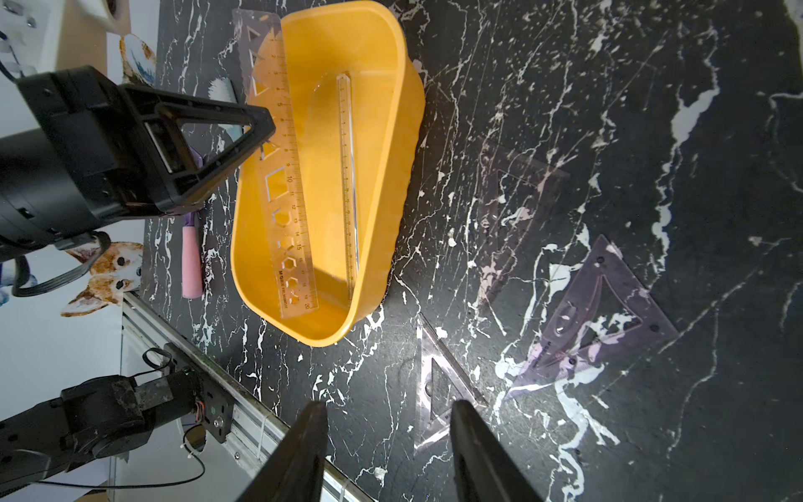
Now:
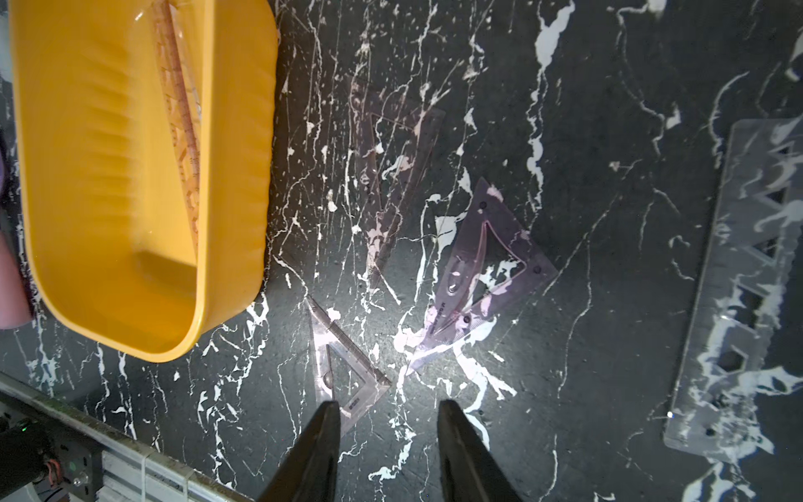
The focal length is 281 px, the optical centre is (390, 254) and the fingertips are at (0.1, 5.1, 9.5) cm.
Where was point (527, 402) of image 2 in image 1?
[630, 453]
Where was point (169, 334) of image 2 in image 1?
[315, 326]
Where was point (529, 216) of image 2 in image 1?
[650, 276]
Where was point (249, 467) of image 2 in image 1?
[348, 447]
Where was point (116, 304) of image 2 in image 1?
[281, 295]
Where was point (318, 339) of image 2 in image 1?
[424, 351]
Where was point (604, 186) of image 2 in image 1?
[741, 259]
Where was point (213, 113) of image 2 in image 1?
[386, 170]
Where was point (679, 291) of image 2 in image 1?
out of view
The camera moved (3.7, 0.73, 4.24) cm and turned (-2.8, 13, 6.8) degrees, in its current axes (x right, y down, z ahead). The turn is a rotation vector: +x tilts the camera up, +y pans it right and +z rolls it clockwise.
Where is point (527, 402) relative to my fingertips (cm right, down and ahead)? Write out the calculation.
Same point in image 1: (630, 453)
Lens distortion: small
Without the rotation = (630, 453) rotated by (2.8, -13, -6.8) degrees = (548, 385)
Disparity in x = 548 - 527 = 21 px
Pixels from centre = 548 - 390 = 158 px
Depth = (focal length * move right - pixels from centre * move ahead) / disparity = (281 * 3.7 - 158 * 4.24) / 21 = (1039.7 - 669.92) / 21 = 369.78 / 21 = 17.6 cm
Right of the camera ≈ 8.6 cm
Down from the camera ≈ 8.7 cm
From the fingertips = (right, down, depth) - fingertips = (8.6, 8.7, 17.6) - (0.1, 5.1, 9.5) = (8.5, 3.6, 8.1) cm
Between the fingers? no
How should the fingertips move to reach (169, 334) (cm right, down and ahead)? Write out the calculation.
Same point in image 1: (315, 326)
Lens distortion: small
Without the rotation = (315, 326) rotated by (2.8, -13, -6.8) degrees = (252, 330)
Disparity in x = 252 - 169 = 83 px
Pixels from centre = 252 - 390 = -138 px
Depth = (focal length * move right - pixels from centre * move ahead) / disparity = (281 * 3.7 - (-138) * 4.24) / 83 = (1039.7 - (-585.12)) / 83 = 1624.82 / 83 = 19.6 cm
Right of the camera ≈ -15.4 cm
Down from the camera ≈ 5.2 cm
From the fingertips = (right, down, depth) - fingertips = (-15.4, 5.2, 19.6) - (0.1, 5.1, 9.5) = (-15.5, 0.1, 10.1) cm
Between the fingers? no
